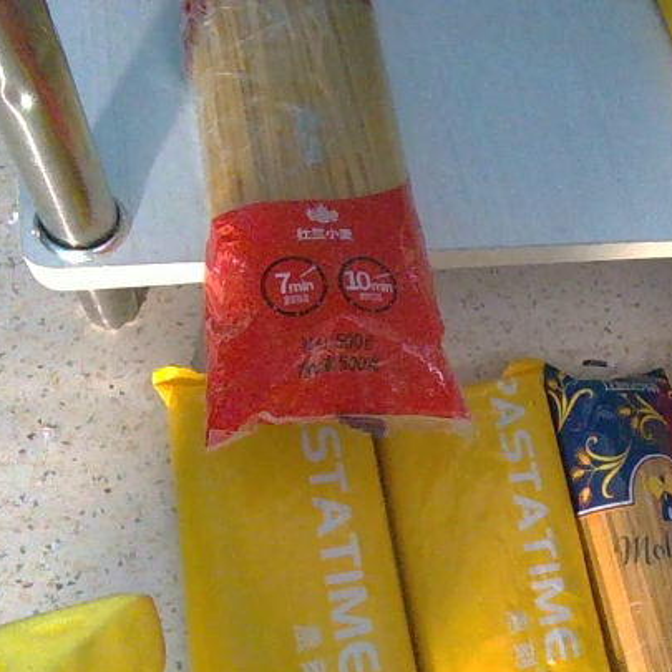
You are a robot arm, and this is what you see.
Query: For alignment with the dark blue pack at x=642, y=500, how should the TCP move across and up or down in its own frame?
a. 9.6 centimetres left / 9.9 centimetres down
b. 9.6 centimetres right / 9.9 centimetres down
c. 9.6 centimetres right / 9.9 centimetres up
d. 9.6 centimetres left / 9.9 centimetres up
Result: b
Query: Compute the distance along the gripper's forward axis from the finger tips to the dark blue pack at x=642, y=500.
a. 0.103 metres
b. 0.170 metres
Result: b
